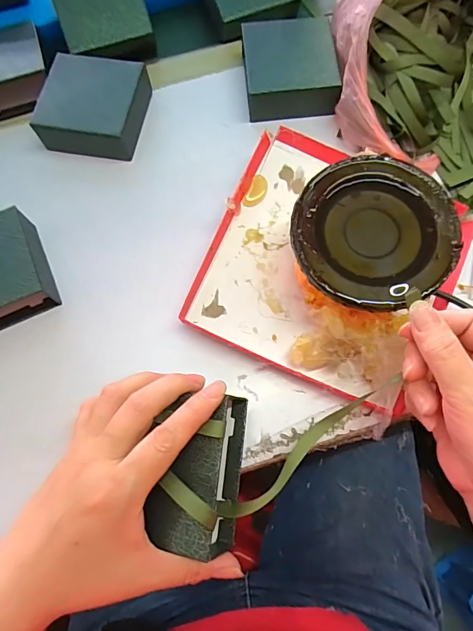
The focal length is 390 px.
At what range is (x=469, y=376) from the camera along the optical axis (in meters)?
0.223

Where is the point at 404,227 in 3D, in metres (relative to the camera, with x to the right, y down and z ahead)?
(0.122, -0.063, 0.283)

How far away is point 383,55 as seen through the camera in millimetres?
367

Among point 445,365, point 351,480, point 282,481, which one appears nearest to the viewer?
point 445,365

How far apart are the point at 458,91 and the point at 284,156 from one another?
185 mm

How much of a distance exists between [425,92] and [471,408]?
0.322 metres

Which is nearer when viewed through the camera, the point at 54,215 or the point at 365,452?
the point at 54,215

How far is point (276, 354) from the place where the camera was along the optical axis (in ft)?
1.080

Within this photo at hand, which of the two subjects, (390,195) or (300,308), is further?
(300,308)

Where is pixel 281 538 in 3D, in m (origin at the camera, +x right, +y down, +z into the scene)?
(0.051, 0.251, 0.442)

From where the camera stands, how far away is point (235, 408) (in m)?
0.275

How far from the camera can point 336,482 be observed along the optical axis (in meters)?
0.444

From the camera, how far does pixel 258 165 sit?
0.363 meters

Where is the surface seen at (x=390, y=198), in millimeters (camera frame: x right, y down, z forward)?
(114, -87, 290)

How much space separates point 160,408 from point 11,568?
0.114 metres

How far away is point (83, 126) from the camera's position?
0.369 metres

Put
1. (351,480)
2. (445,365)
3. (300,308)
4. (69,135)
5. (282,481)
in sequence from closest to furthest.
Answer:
(445,365)
(282,481)
(300,308)
(69,135)
(351,480)

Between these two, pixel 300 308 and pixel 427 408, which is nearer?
pixel 427 408

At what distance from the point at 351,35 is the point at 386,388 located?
0.319 m

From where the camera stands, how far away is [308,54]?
38.3 cm

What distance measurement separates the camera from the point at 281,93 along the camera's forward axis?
38.2cm

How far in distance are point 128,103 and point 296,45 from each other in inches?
6.89

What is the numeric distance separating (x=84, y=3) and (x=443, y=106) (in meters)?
0.376
